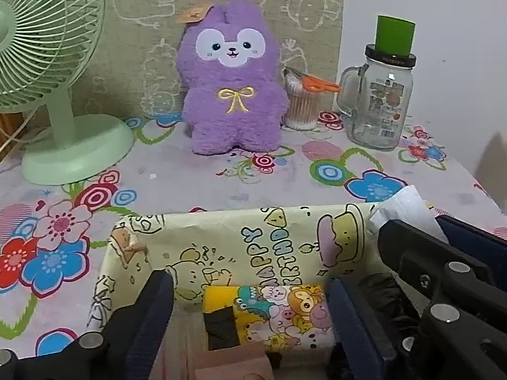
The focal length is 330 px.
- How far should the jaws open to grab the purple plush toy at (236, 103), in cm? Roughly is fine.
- About 12 cm.
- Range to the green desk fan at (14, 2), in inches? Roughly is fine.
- About 8 in.
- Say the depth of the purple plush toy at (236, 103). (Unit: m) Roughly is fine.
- About 0.39 m.
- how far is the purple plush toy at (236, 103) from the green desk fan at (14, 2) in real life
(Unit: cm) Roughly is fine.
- About 28 cm.
